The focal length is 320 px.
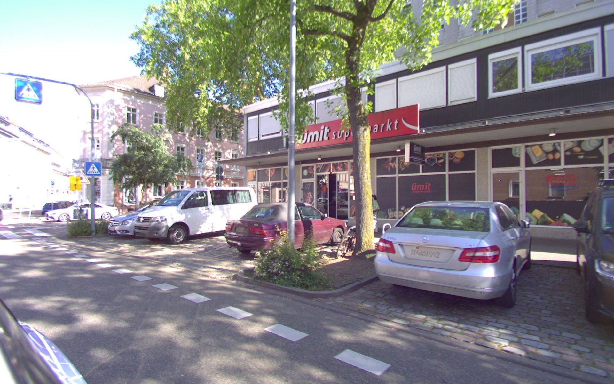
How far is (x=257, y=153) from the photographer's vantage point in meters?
19.9

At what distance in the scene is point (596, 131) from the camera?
9721 mm

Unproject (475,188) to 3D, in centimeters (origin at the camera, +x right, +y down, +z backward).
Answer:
(645, -10, -1191)

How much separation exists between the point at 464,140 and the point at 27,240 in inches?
661

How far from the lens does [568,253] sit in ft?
24.8

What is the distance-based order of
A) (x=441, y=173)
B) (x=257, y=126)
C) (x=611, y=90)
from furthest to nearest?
(x=257, y=126) → (x=441, y=173) → (x=611, y=90)

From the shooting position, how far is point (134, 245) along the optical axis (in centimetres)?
1035

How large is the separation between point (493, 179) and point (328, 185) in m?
7.41

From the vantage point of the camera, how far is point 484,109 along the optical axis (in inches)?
463

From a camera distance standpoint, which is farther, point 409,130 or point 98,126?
point 98,126

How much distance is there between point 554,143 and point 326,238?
8.06 m

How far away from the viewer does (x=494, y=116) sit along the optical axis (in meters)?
11.5

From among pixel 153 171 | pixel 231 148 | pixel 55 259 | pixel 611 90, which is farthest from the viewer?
pixel 231 148

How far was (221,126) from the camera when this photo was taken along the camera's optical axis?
3510 cm

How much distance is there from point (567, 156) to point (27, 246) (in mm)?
17483

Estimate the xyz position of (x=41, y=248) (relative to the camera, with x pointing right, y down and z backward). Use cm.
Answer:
(-797, 171, -975)

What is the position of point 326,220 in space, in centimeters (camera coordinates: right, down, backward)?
(74, 86, -960)

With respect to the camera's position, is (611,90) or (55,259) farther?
(611,90)

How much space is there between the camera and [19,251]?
9.27 meters

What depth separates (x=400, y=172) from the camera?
542 inches

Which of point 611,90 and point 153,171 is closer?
point 611,90

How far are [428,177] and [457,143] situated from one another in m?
1.67

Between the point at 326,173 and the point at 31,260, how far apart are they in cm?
1205
